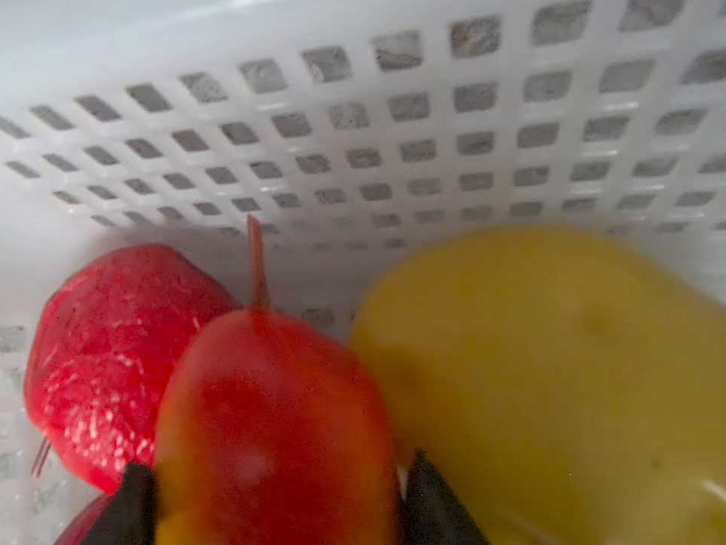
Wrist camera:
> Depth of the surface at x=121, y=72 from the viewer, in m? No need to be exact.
0.07 meters
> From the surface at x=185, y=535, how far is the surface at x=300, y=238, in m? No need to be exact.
0.07 meters
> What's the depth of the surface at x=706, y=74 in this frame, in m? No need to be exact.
0.08 meters
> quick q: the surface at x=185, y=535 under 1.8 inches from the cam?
No
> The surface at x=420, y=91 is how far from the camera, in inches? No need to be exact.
3 inches
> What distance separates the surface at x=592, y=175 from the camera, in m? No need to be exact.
0.10 meters
